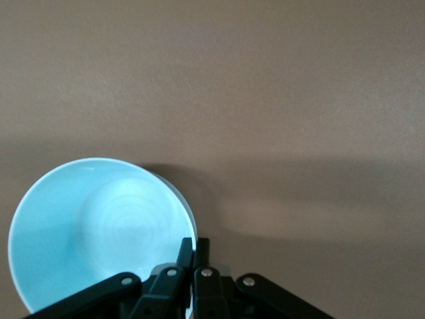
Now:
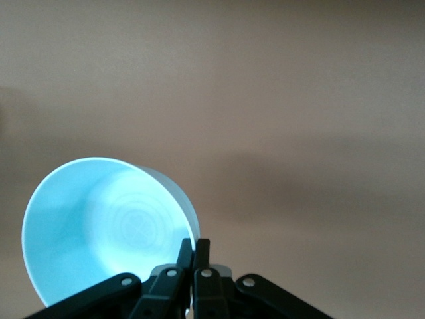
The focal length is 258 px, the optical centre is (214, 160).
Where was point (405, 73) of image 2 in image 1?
out of view
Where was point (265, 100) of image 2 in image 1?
[283, 106]
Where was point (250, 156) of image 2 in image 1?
[253, 237]
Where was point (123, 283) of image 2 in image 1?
on the gripper
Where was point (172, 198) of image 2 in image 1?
moved
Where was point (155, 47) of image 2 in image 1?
out of view
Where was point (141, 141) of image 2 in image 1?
[3, 205]
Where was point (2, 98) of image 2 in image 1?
out of view
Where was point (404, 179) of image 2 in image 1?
out of view
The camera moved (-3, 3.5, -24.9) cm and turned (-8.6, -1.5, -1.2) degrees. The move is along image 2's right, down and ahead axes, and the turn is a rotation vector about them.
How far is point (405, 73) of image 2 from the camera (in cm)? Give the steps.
In image 1: out of view, so can't triangulate
Estimated depth ~ 38.7 cm
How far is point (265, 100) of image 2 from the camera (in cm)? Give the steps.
In image 1: (283, 106)
Lens distortion: small
Without the rotation = (283, 106) rotated by (8.6, 1.5, 1.2) degrees = (295, 65)
Parallax in y = 65 - 100 = -35 px
Pixels from centre = 65 - 160 = -95 px
Depth = (focal length * move down - pixels from centre * move ahead) / parallax = (258 * 3.5 - (-95) * (-24.9)) / (-35) = (903 - 2365.5) / (-35) = -1462.5 / (-35) = 41.8 cm
